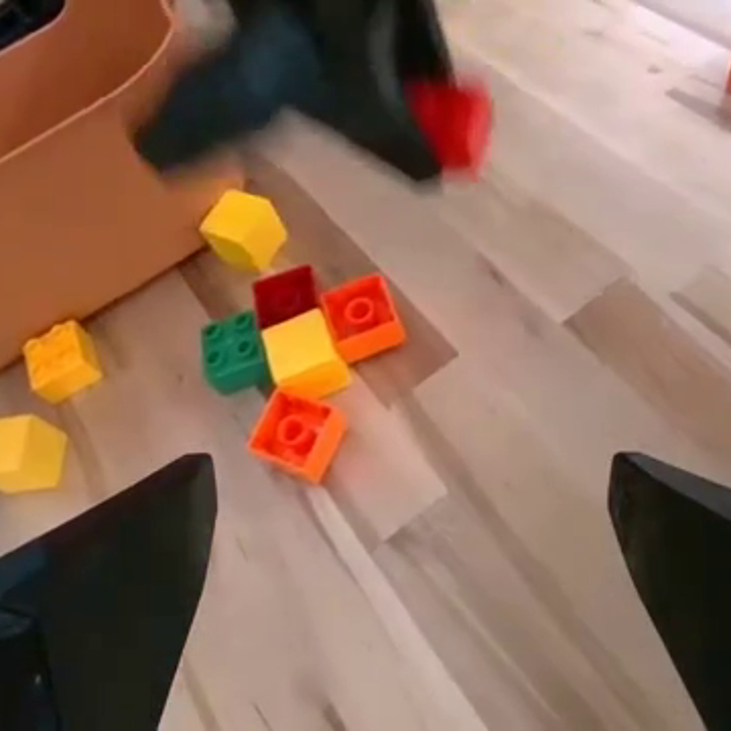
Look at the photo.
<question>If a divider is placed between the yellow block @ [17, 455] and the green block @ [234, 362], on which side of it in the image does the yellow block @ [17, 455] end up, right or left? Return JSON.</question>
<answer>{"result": "left"}</answer>
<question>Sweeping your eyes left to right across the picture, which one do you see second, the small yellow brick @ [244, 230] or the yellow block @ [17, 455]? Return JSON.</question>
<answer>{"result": "the small yellow brick"}</answer>
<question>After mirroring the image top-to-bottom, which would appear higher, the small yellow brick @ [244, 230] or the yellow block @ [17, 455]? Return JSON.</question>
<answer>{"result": "the yellow block"}</answer>
